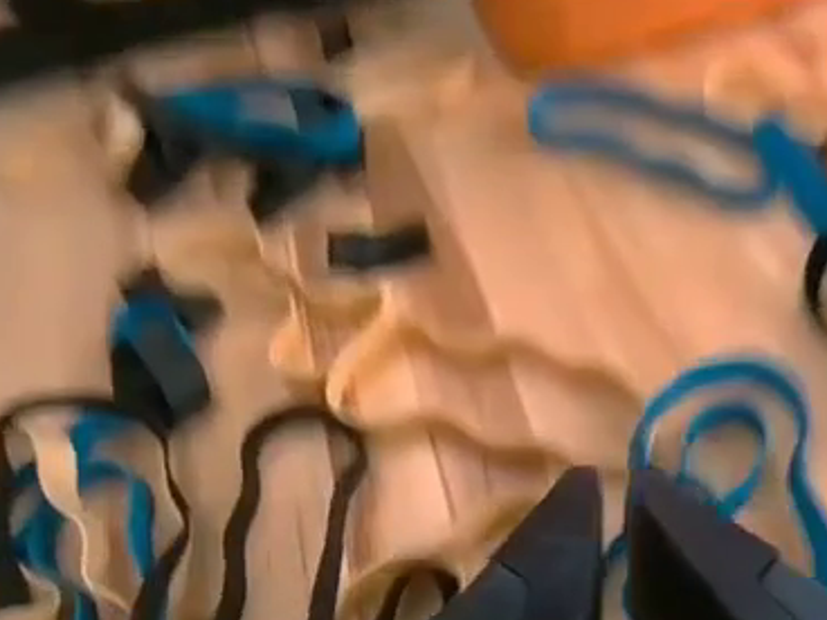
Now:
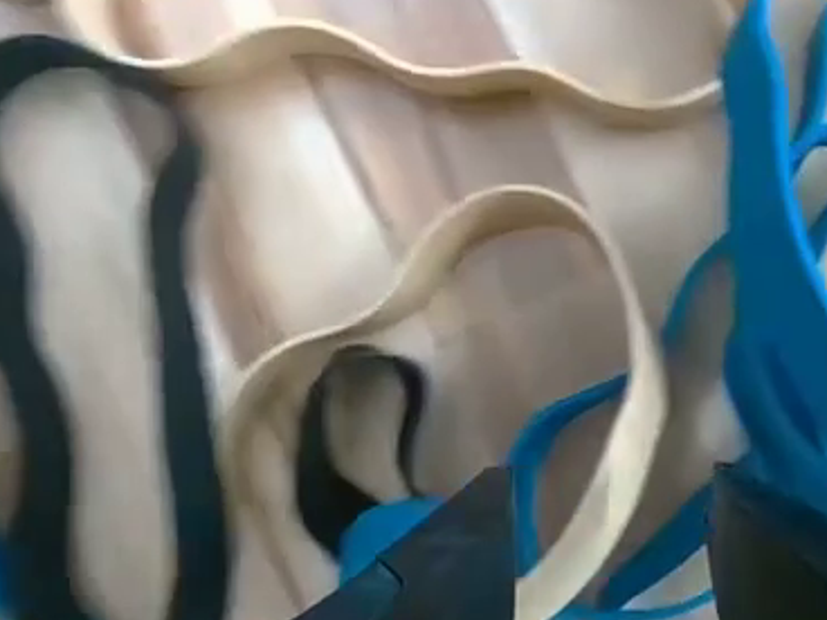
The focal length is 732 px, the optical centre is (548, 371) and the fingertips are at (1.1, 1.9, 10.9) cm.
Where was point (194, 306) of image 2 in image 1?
[343, 540]
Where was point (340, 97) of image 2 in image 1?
[444, 449]
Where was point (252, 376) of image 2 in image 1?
[363, 577]
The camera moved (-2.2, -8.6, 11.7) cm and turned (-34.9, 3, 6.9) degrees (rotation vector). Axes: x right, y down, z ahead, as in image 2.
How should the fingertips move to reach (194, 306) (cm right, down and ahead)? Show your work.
In image 1: (343, 540)
Lens distortion: small
Without the rotation = (343, 540) rotated by (34.9, -3, -6.9) degrees = (286, 106)
Disparity in y = 106 - 306 = -200 px
Pixels from centre = 106 - 371 = -265 px
Depth = (focal length · move down - pixels from centre · move ahead) / disparity = (732 · (-8.6) - (-265) · 11.7) / (-200) = (-6295.2 - (-3100.5)) / (-200) = -3194.7 / (-200) = 16.0 cm
Right of the camera = (x - centre x) · depth / focal length = (194 - 548) · 16.0 / 732 = -7.7 cm
Down from the camera = (y - centre y) · depth / focal length = (306 - 371) · 16.0 / 732 = -1.4 cm
Offset = (right, down, depth) - fingertips = (-7.7, -1.4, 16.0) - (1.1, 1.9, 10.9) = (-8.8, -3.3, 5.1) cm
Between the fingers? no
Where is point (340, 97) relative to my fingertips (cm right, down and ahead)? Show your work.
In image 1: (444, 449)
Lens distortion: small
Without the rotation = (444, 449) rotated by (34.9, -3, -6.9) degrees = (369, -14)
Disparity in y = -14 - 97 = -111 px
Pixels from centre = -14 - 371 = -385 px
Depth = (focal length · move down - pixels from centre · move ahead) / disparity = (732 · (-8.6) - (-385) · 11.7) / (-111) = (-6295.2 - (-4504.5)) / (-111) = -1790.7 / (-111) = 16.1 cm
Right of the camera = (x - centre x) · depth / focal length = (340 - 548) · 16.1 / 732 = -4.6 cm
Down from the camera = (y - centre y) · depth / focal length = (97 - 371) · 16.1 / 732 = -6.0 cm
Offset = (right, down, depth) - fingertips = (-4.6, -6.0, 16.1) - (1.1, 1.9, 10.9) = (-5.7, -7.9, 5.2) cm
Between the fingers? no
